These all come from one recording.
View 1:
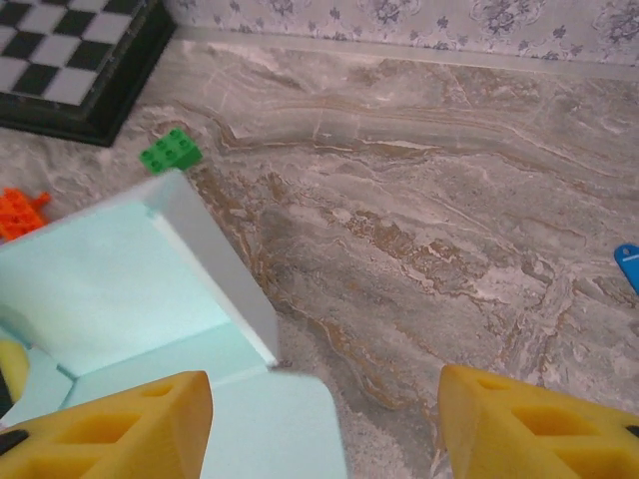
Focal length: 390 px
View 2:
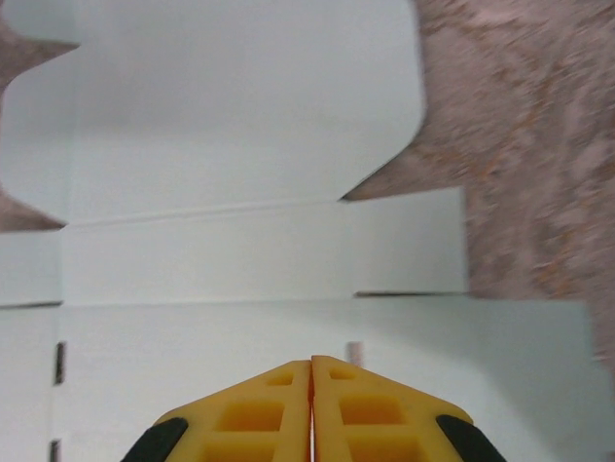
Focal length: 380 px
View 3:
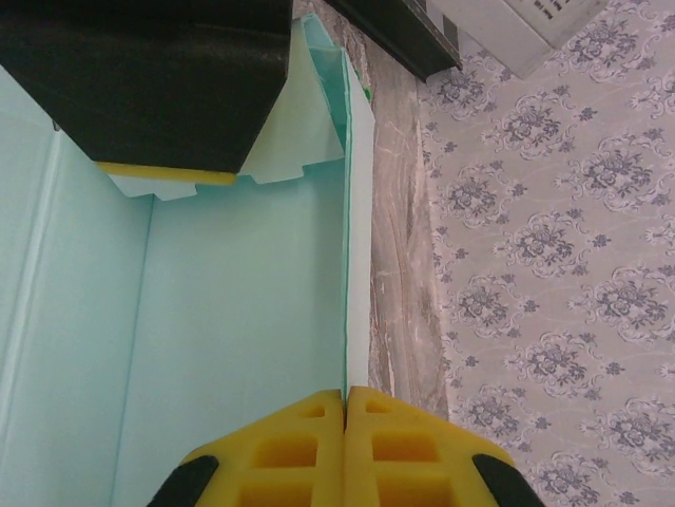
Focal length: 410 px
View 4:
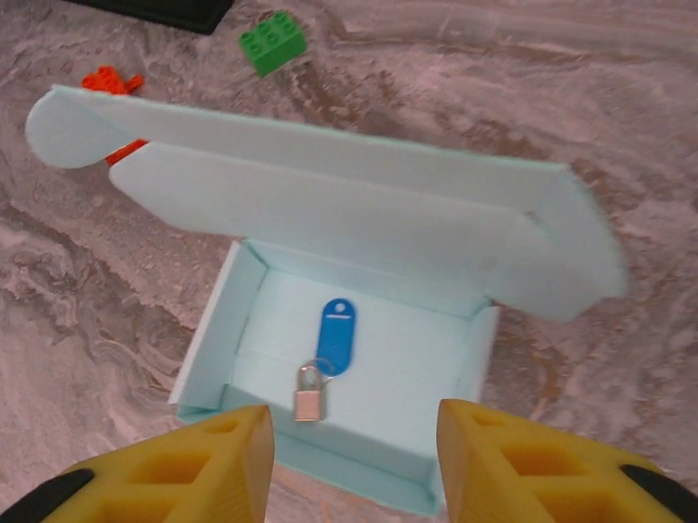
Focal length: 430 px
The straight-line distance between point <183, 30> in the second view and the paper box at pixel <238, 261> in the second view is 123 millimetres.
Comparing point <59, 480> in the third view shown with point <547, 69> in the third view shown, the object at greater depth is point <547, 69> in the third view shown.
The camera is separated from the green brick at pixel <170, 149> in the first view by 361 millimetres.
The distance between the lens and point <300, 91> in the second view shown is 172 millimetres.
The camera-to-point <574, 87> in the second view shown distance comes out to 143 millimetres.
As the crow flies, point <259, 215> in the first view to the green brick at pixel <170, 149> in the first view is 105 millimetres.
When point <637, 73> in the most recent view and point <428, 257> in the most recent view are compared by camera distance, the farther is point <637, 73> in the most recent view.
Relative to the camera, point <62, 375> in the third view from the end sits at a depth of 185 millimetres.
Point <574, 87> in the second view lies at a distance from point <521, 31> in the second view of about 31 millimetres.
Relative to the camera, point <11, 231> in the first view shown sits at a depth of 345 millimetres.
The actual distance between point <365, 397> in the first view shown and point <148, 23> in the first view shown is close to 432 millimetres.
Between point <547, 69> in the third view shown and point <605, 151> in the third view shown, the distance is 96 millimetres.
